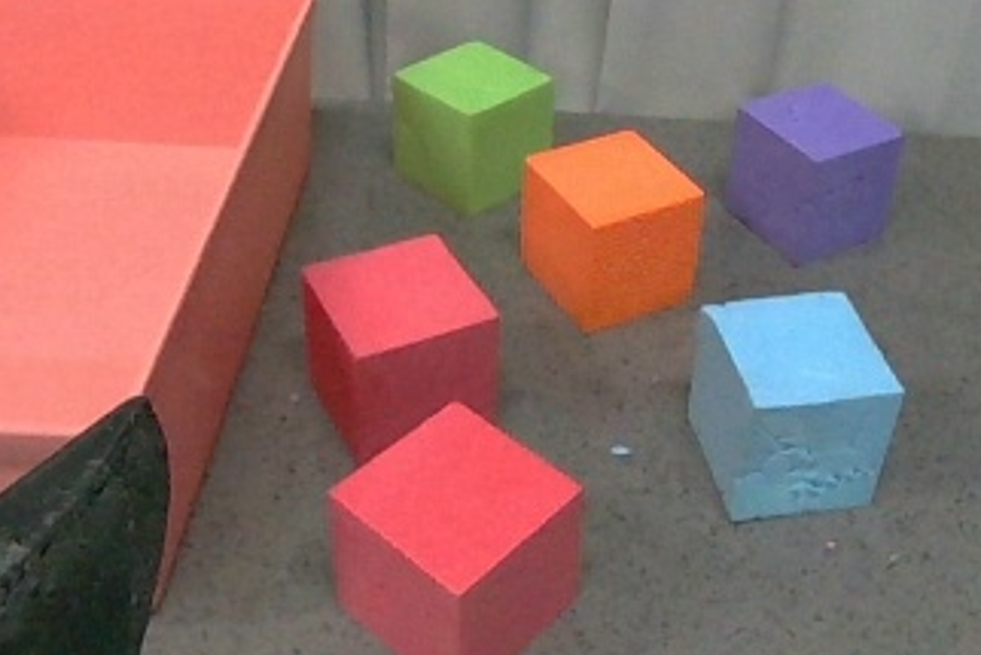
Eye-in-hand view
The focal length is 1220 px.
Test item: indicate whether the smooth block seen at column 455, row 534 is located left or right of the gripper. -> Confirmed: left.
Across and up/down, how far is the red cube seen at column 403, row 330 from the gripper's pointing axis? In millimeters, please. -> The gripper should go 66mm left and 195mm down.
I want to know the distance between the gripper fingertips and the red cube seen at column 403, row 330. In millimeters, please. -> approx 361mm
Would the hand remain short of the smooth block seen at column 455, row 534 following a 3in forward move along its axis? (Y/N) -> Y
